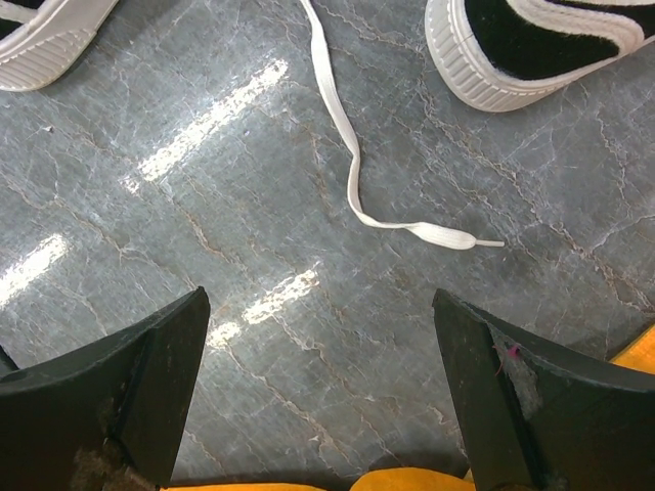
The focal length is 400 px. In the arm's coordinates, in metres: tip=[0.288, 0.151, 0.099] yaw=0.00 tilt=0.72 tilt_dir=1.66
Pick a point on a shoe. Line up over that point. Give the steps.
Shoe: pixel (504, 53)
Where the gripper would land: (334, 259)
Error right in the image ≈ 0.071 m
Error up in the image ≈ 0.094 m
Image right, in the arm's axes = (cos(yaw), sin(yaw)) = (cos(0.00), sin(0.00)) = (1.000, 0.000)
Image up, in the arm's axes = (-sin(yaw), cos(yaw)) = (0.000, 1.000)
Move = error right × image right + error up × image up = 0.071 × (1.000, 0.000) + 0.094 × (0.000, 1.000) = (0.071, 0.094) m
Goal = tip + move = (0.288, 0.151) + (0.071, 0.094) = (0.359, 0.245) m
Distance to move = √(0.071² + 0.094²) = 0.118 m
Lined up already (within 0.02 m)? 0.118 ≥ 0.02, so no
